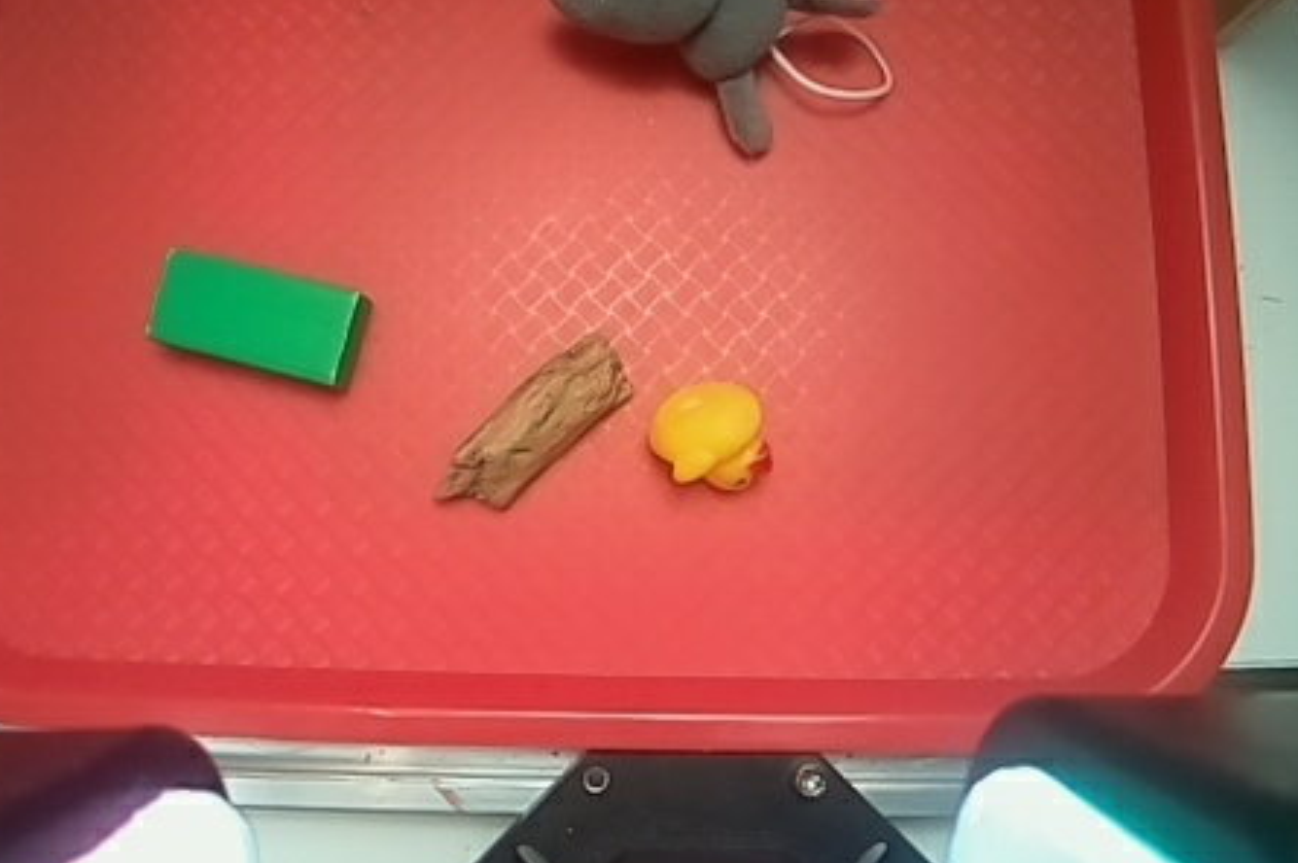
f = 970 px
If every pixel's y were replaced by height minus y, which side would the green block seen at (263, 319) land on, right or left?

left

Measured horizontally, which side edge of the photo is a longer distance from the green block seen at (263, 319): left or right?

right

